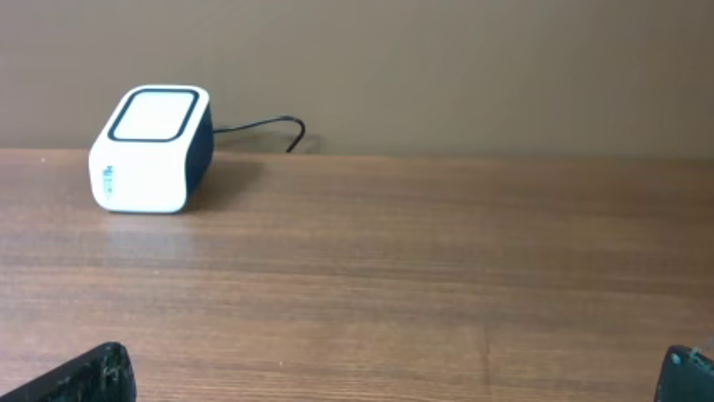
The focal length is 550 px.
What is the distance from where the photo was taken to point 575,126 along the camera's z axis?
1.991 ft

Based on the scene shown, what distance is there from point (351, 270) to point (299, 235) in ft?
0.229

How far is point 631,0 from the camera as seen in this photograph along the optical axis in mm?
538

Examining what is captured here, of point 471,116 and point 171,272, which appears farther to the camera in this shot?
point 471,116

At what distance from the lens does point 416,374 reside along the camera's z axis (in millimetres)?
339

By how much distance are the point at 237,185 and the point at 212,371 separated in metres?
0.255

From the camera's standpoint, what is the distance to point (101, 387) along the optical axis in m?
0.090

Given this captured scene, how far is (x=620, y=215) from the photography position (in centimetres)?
50.0

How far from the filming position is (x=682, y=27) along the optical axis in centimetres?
54.5

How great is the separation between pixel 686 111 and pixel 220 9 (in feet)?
1.741

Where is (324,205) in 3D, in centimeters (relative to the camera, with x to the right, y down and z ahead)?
(-3.0, 0.3, 52.9)

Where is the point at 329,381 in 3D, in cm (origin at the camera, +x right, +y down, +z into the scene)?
(-1.6, 10.8, 33.6)

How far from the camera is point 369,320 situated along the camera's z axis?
382 mm

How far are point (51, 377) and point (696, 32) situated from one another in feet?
2.134

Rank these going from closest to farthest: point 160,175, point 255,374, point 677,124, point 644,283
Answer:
point 255,374, point 644,283, point 160,175, point 677,124

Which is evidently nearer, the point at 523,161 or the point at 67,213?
the point at 67,213

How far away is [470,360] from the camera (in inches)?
13.62

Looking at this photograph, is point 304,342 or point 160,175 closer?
point 304,342

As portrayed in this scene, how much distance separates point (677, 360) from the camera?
0.284 feet

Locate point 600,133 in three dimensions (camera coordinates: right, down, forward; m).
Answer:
(0.283, -0.078, 0.607)

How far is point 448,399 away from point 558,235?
0.215m

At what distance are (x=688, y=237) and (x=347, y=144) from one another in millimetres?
366

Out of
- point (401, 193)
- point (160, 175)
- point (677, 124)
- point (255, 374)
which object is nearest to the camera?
point (255, 374)
